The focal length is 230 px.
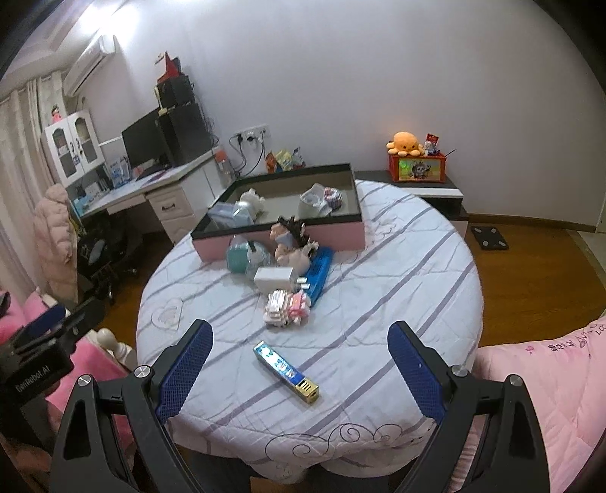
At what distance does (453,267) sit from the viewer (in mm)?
270

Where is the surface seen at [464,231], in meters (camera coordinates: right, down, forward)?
(0.956, -0.165, 1.095)

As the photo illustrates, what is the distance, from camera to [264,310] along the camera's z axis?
0.288 m

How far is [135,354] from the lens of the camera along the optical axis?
0.601 m

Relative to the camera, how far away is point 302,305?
25.2cm

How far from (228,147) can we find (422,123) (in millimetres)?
1295

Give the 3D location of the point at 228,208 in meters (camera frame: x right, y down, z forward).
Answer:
(-0.126, -0.093, 0.400)

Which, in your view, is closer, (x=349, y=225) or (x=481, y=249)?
(x=349, y=225)

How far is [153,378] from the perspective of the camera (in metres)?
0.065

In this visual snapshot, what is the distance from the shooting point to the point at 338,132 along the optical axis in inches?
50.23

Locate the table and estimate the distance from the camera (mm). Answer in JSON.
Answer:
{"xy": [398, 265], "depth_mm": 298}

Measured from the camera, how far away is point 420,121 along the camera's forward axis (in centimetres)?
109.9

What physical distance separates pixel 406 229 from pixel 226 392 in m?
0.346

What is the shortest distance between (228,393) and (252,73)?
1580 mm

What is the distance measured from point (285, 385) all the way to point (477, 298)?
25.2 cm

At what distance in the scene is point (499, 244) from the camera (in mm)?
1162

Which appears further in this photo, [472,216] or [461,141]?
[472,216]

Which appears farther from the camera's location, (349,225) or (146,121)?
(146,121)

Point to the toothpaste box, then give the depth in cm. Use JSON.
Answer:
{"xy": [286, 370], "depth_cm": 20.4}
